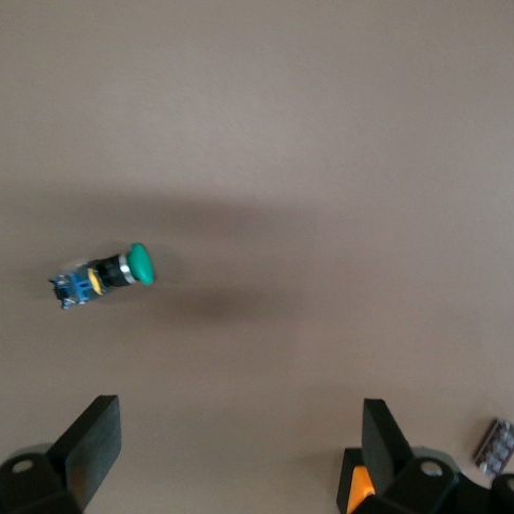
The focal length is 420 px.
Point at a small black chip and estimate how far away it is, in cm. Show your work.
Location: (497, 443)
Opposite edges: (482, 473), (511, 423)
Size in pixels = √((511 - 482)² + (473 - 423)²) = 58 px
Physical size ≈ 6.8 cm
Distance = focal length × physical size / size in pixels = 420 × 6.8 / 58 = 49.2 cm
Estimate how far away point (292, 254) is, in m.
0.407
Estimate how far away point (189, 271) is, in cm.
39.5
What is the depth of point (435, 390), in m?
0.467
